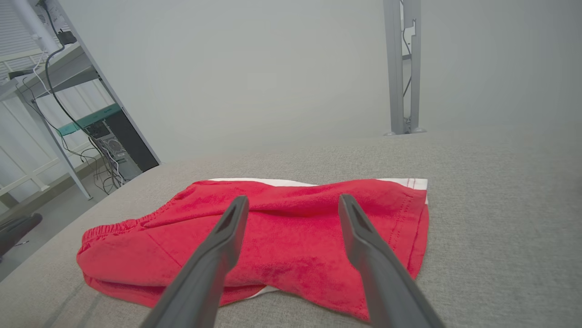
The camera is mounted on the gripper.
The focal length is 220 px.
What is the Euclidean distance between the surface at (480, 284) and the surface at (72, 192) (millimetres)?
2596 mm
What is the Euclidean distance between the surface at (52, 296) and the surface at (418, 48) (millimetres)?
797 mm
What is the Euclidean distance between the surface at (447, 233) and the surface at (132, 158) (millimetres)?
1759 mm
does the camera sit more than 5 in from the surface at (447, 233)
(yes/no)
yes
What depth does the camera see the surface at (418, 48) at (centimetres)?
51.1 cm
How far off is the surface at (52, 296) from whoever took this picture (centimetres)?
27.1 cm
